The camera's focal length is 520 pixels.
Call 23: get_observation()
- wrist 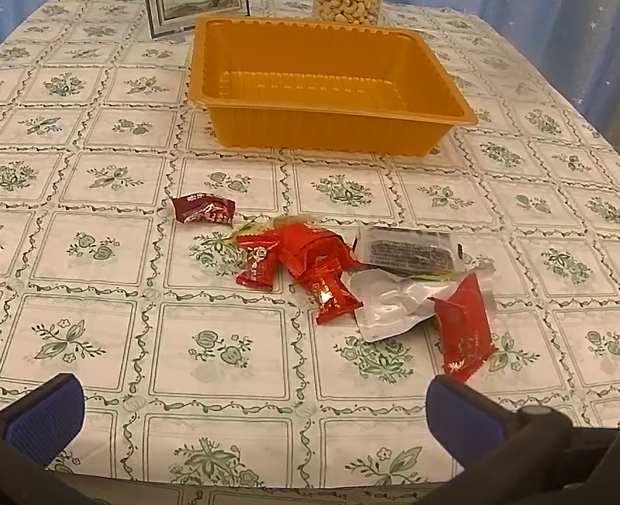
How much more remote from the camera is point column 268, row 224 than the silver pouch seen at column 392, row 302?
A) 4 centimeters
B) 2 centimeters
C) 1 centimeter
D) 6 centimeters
D)

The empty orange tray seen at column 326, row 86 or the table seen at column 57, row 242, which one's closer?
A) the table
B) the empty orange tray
A)

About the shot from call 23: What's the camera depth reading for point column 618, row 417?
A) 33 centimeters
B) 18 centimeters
A)

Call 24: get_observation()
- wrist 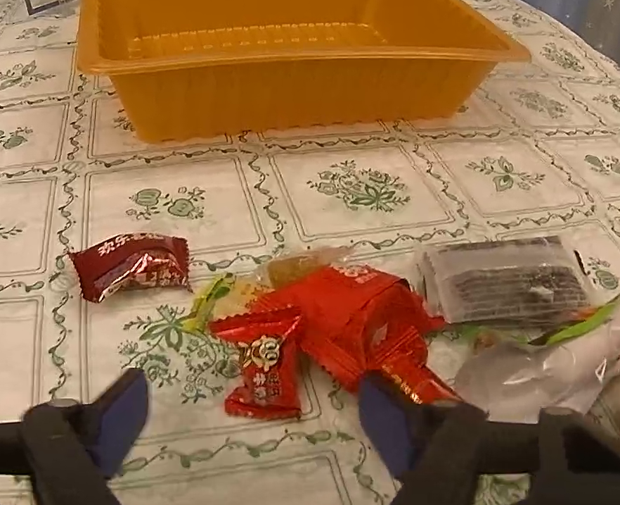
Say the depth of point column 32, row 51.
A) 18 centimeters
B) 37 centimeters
B)

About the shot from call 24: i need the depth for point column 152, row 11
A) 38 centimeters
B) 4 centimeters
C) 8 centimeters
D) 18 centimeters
A)

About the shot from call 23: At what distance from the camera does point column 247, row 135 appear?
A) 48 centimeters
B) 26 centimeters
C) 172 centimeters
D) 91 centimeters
A)

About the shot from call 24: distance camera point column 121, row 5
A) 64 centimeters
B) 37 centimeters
B)

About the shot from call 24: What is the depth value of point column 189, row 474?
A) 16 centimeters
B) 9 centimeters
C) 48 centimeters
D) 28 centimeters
A)

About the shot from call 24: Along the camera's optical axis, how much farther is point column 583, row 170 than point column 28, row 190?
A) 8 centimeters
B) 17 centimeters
A)

